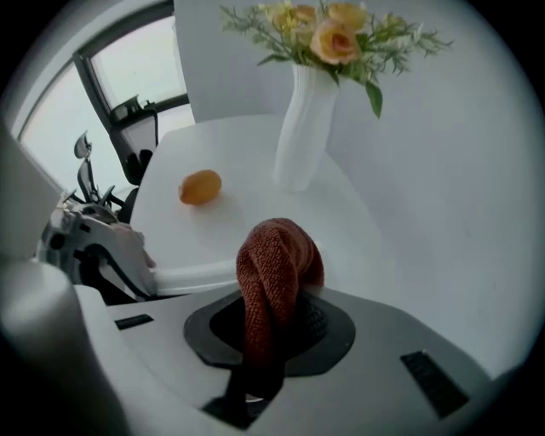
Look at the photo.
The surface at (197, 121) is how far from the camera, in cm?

approximately 75.8 cm

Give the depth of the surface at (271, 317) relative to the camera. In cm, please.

approximately 6.3 cm

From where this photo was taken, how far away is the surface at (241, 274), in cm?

approximately 7.9 cm

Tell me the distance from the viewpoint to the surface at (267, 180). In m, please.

approximately 0.313 m

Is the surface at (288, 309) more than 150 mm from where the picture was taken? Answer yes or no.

no

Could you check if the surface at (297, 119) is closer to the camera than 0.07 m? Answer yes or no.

no

